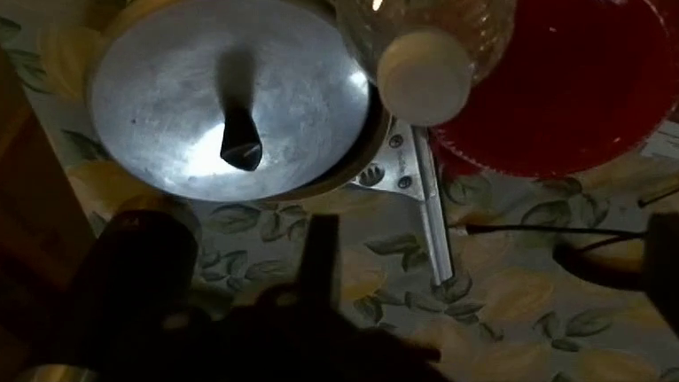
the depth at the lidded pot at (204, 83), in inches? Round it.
~13 inches.
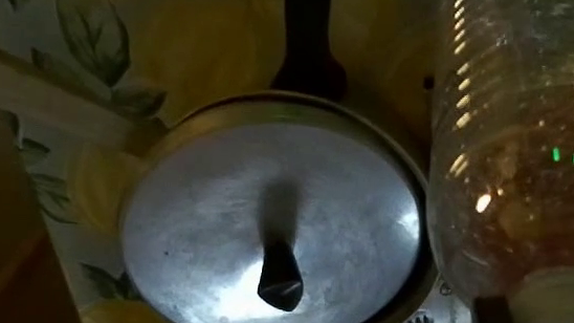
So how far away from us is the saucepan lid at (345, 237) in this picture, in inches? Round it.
~15 inches.
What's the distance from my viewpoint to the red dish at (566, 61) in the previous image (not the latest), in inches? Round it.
~15 inches.
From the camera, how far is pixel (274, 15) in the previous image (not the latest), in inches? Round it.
~12 inches.
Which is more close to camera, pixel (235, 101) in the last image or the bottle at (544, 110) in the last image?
The bottle at (544, 110) in the last image.
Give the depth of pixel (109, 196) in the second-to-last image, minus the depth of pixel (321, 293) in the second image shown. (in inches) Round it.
4 inches.
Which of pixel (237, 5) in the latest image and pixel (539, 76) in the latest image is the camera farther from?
Pixel (237, 5) in the latest image.
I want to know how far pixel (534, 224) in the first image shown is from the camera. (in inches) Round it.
~19 inches.
